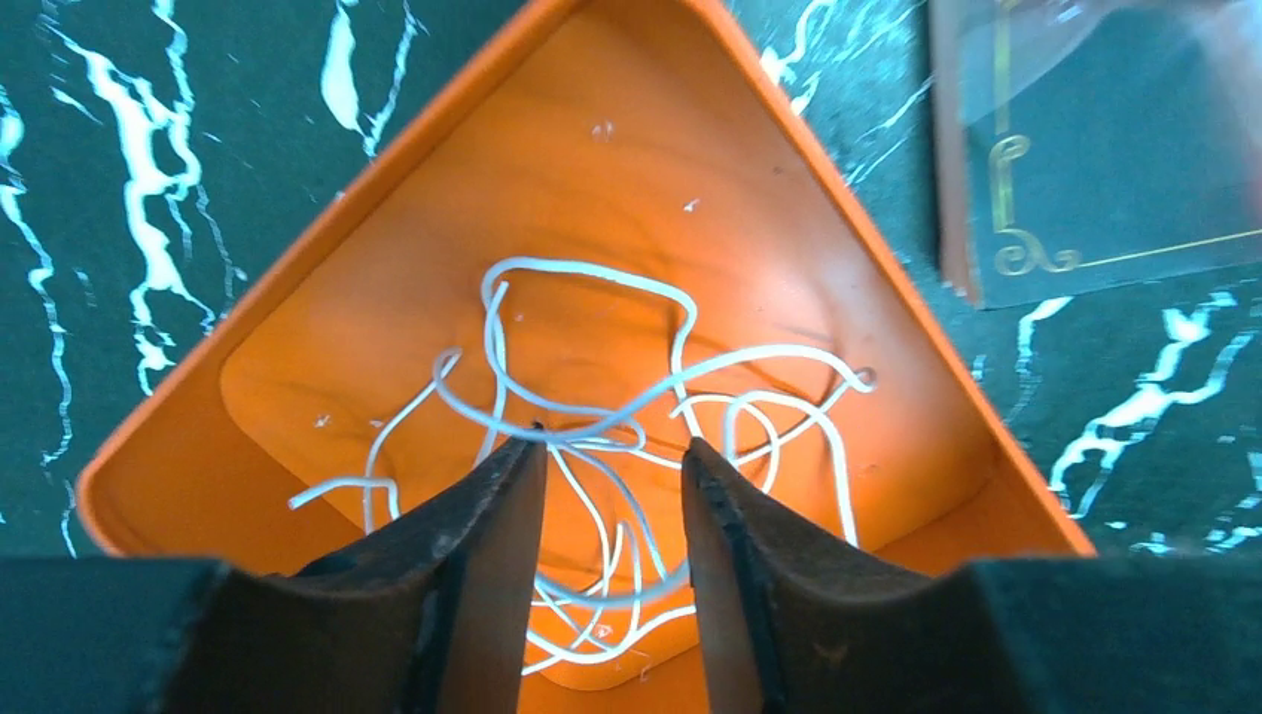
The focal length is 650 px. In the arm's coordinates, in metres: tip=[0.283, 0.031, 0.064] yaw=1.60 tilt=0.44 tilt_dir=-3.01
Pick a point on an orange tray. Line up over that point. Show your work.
Orange tray: pixel (610, 148)
Going straight down, the gripper lands at: (617, 362)
Error right in the picture: about -0.001 m
Error up in the picture: about 0.060 m
Picture right, in the arm's axes = (cos(yaw), sin(yaw)) = (cos(1.60), sin(1.60)) = (-0.029, 1.000)
Picture up, in the arm's axes = (-sin(yaw), cos(yaw)) = (-1.000, -0.029)
Move = error right * picture right + error up * picture up = -0.001 * (-0.029, 1.000) + 0.060 * (-1.000, -0.029) = (-0.060, -0.003) m
Target = tip + move = (0.283, 0.031) + (-0.060, -0.003) = (0.223, 0.028) m
Distance to move = sqrt((-0.060)^2 + (-0.003)^2) = 0.060 m
Already lined up (within 0.02 m)? 0.060 >= 0.02, so no
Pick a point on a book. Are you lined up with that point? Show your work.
Book: pixel (1097, 92)
Going straight down, the gripper lands at: (617, 362)
Error right in the picture: about 0.106 m
Error up in the picture: about 0.075 m
Picture right, in the arm's axes = (cos(yaw), sin(yaw)) = (cos(1.60), sin(1.60)) = (-0.029, 1.000)
Picture up, in the arm's axes = (-sin(yaw), cos(yaw)) = (-1.000, -0.029)
Move = error right * picture right + error up * picture up = 0.106 * (-0.029, 1.000) + 0.075 * (-1.000, -0.029) = (-0.078, 0.104) m
Target = tip + move = (0.283, 0.031) + (-0.078, 0.104) = (0.205, 0.135) m
Distance to move = sqrt((-0.078)^2 + 0.104^2) = 0.130 m
Lined up (within 0.02 m)? 0.130 >= 0.02, so no
